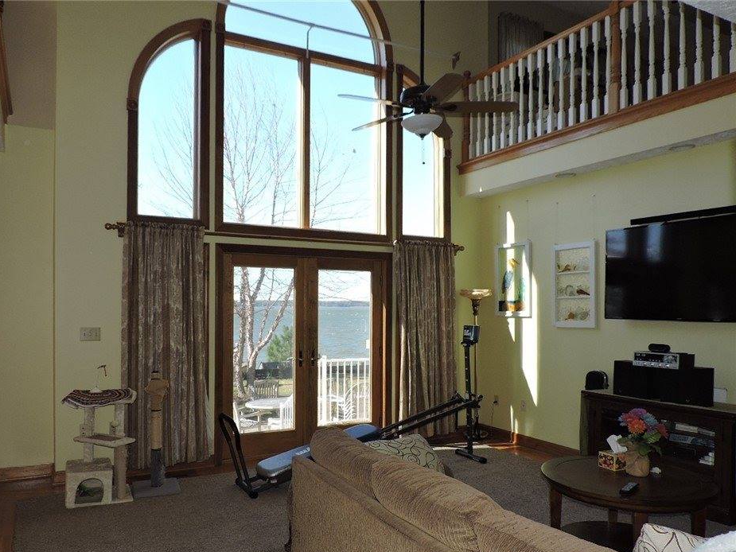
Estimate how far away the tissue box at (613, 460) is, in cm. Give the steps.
Edges: (597, 461), (625, 461)
Physical size ≈ 18.2 cm
Size in the image = 625 - 597 = 28 px
Focal length ≈ 560 px
Distance from the camera = focal length × physical size / size in the image = 560 × 18.2 / 28 = 364.0 cm
